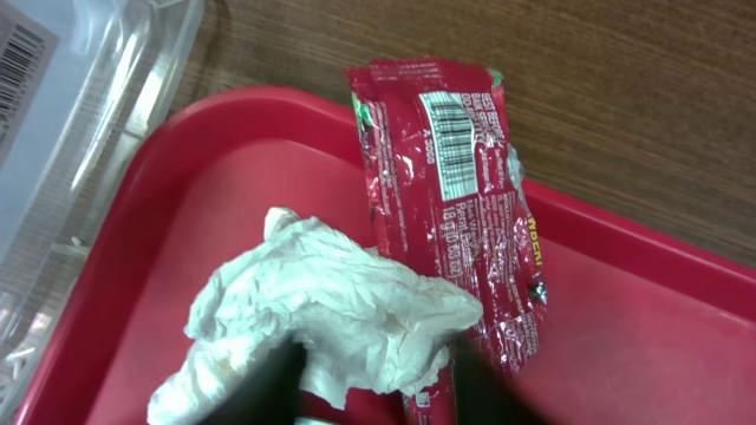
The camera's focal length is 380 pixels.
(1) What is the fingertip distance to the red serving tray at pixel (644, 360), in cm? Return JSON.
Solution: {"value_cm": 12.3}
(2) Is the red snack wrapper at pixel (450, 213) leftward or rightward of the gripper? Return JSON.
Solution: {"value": "right"}
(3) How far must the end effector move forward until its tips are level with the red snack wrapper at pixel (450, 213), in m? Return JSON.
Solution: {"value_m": 0.035}
